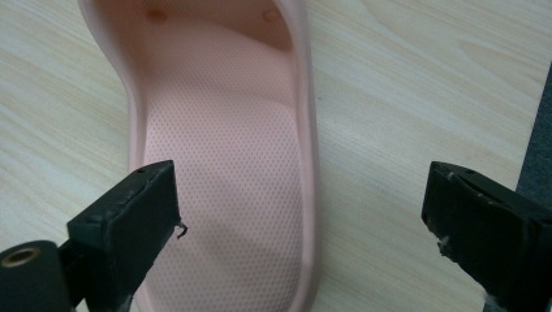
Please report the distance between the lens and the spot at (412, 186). I'd estimate 16 cm.
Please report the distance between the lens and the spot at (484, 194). I'd estimate 7 cm.
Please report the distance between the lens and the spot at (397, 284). I'd estimate 14 cm.
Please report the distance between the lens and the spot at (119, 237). I'd estimate 6 cm.
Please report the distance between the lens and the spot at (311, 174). I'd estimate 13 cm.
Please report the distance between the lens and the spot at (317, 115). I'd estimate 17 cm.
